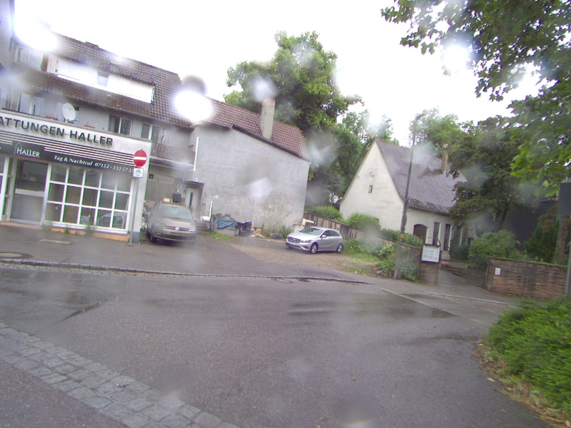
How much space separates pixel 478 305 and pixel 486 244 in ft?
29.4

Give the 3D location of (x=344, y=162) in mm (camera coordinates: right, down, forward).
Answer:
(11039, -9131, 65759)

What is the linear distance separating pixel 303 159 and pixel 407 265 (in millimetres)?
12847

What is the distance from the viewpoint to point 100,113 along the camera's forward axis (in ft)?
72.5

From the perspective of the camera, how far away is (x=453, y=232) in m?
32.3

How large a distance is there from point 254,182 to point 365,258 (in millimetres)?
10322

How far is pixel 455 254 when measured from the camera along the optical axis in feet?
105

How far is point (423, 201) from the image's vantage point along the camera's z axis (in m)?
31.3

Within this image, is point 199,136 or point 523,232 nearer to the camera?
point 199,136

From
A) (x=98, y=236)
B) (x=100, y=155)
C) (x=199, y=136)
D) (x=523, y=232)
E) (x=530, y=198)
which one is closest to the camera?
(x=98, y=236)

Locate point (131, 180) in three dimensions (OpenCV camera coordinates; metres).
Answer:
(-5.90, -1.24, 13.50)

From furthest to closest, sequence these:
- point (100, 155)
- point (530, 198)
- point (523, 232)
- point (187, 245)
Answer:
1. point (523, 232)
2. point (530, 198)
3. point (187, 245)
4. point (100, 155)

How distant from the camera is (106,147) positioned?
1309cm

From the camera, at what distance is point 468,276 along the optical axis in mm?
22243

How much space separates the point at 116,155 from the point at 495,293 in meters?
20.3

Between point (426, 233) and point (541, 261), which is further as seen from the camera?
point (426, 233)

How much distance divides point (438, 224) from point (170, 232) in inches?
1000

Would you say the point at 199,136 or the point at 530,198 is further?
the point at 530,198

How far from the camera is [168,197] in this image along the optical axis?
24.5 metres

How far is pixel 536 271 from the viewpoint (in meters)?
20.4

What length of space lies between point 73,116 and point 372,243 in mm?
19243

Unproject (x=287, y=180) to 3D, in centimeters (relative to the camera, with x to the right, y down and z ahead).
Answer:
(18, -254, 2758)

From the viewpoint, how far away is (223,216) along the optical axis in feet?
82.8
